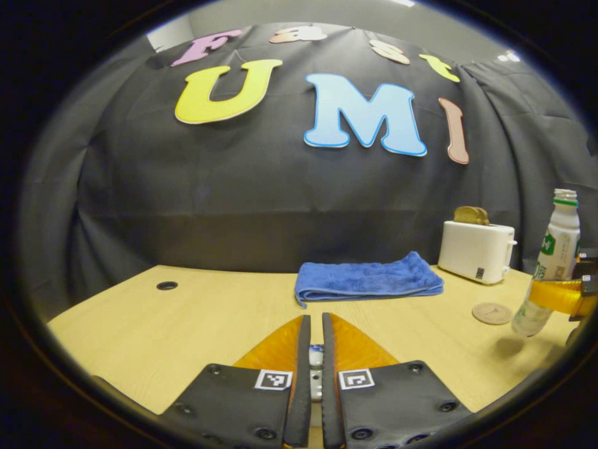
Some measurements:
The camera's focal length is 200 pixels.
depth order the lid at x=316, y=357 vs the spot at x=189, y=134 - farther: the spot at x=189, y=134
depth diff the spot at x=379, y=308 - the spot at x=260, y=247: -8.1 inches
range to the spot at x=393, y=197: 20.5 inches
